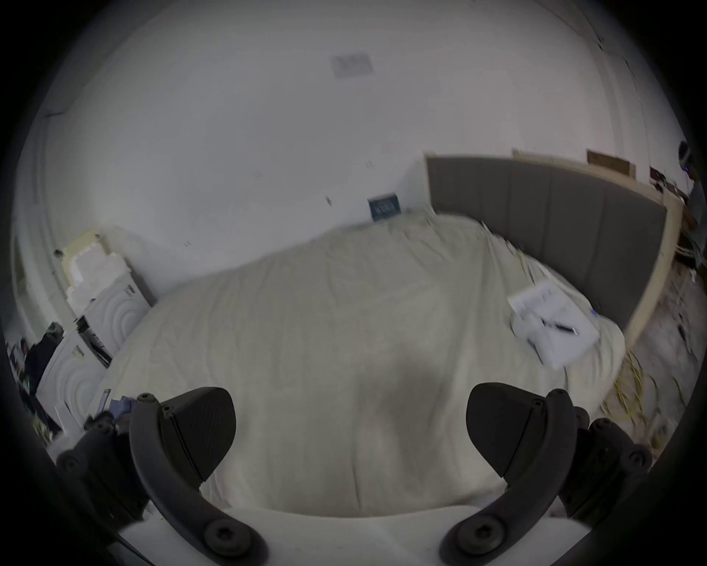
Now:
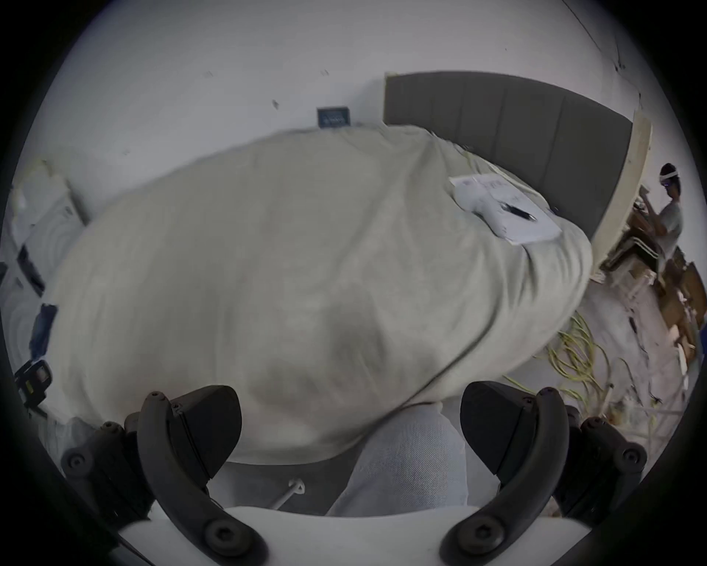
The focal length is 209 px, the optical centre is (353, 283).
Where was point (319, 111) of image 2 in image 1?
[371, 202]
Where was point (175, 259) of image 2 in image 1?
[292, 407]
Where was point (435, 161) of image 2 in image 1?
[493, 275]
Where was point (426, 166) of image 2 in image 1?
[486, 284]
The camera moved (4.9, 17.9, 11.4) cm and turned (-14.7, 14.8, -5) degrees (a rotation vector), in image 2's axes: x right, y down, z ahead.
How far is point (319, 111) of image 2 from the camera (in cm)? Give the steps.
Same point in image 1: (371, 202)
Lens distortion: too large to triangulate
Depth by eye ≈ 88.8 cm
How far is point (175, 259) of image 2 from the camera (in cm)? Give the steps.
Same point in image 1: (292, 407)
Lens distortion: too large to triangulate
Depth by eye ≈ 25.4 cm
